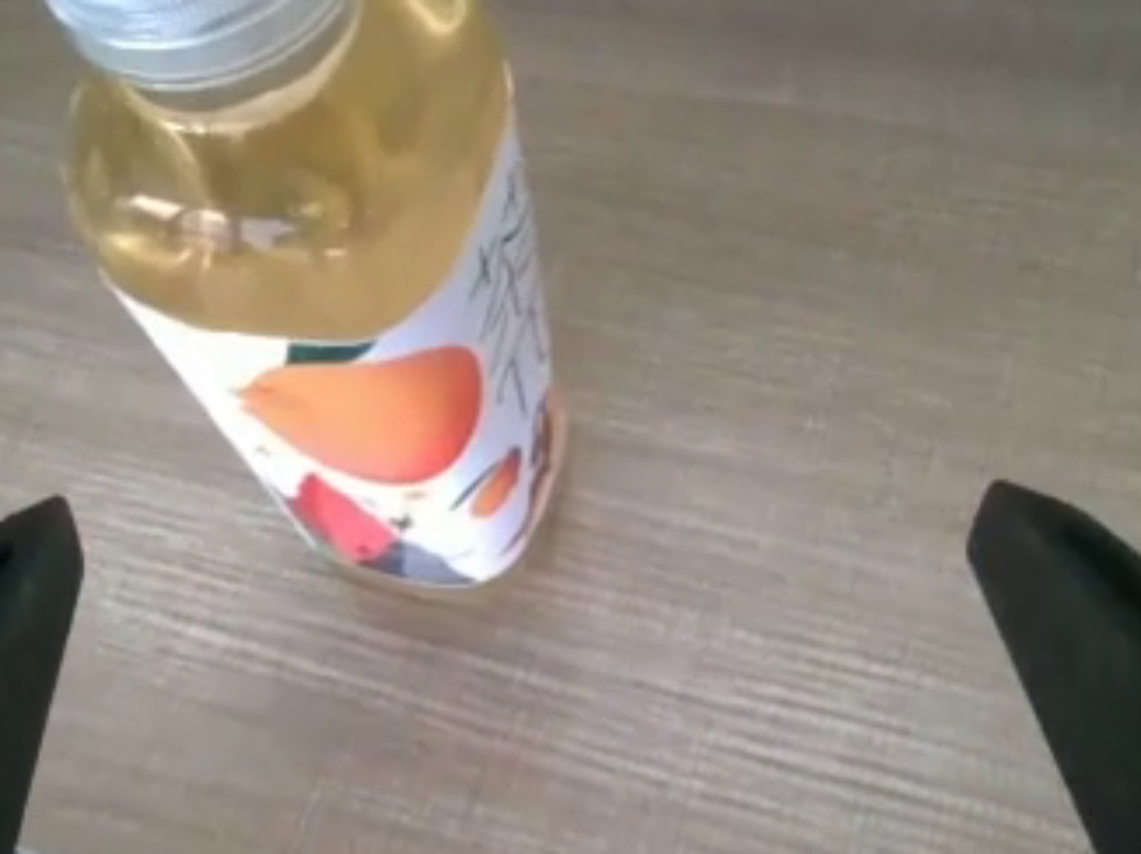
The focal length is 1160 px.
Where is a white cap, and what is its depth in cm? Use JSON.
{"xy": [180, 26], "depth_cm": 12.9}
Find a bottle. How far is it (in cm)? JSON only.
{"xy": [299, 176], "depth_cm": 14.7}
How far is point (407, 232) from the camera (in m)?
0.155
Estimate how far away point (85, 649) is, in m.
0.294
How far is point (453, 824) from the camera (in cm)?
26.0
